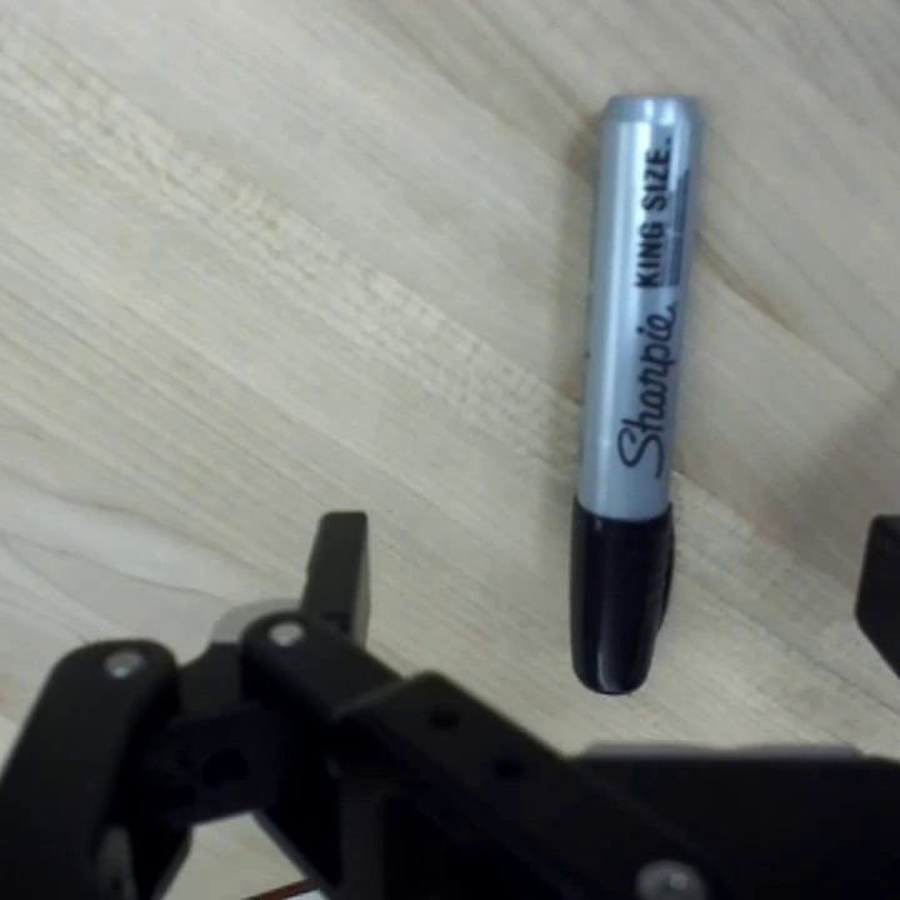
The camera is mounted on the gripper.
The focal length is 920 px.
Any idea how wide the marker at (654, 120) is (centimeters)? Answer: 2.0 cm.
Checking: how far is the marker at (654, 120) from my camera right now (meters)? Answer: 0.178 m.
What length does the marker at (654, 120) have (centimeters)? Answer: 13.8 cm.
